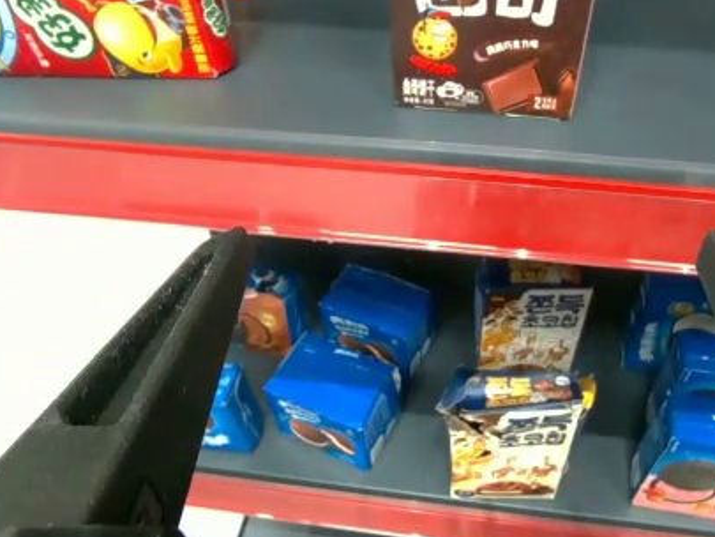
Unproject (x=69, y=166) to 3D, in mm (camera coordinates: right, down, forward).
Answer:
(-138, -49, 301)

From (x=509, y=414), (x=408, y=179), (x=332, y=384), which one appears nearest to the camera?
(x=408, y=179)

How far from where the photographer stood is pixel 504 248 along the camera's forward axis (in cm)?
26.0

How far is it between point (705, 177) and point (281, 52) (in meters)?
0.23

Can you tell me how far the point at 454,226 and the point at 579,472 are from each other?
389 millimetres

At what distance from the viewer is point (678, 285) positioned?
0.55 m

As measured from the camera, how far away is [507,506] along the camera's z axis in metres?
0.52

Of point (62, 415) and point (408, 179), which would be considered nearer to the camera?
point (62, 415)

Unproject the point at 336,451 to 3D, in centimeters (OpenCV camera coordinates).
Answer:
(-1.8, 17.6, 56.1)

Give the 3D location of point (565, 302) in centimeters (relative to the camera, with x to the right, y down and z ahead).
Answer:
(19.7, 3.2, 52.4)

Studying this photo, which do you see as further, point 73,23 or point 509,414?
point 509,414

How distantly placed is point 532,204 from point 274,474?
0.42 meters

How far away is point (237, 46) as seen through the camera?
0.34 m

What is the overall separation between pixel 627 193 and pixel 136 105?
24.1 centimetres

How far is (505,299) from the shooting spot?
529mm

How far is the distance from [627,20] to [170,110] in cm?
27.1

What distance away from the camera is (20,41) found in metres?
0.32

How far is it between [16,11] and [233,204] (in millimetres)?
144

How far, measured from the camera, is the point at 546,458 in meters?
0.47

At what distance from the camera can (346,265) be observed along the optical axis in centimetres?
64.7

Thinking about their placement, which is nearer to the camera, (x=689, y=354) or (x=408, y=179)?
(x=408, y=179)

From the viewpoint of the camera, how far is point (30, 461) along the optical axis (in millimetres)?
77

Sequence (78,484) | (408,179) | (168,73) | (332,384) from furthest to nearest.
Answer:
(332,384) > (168,73) > (408,179) > (78,484)
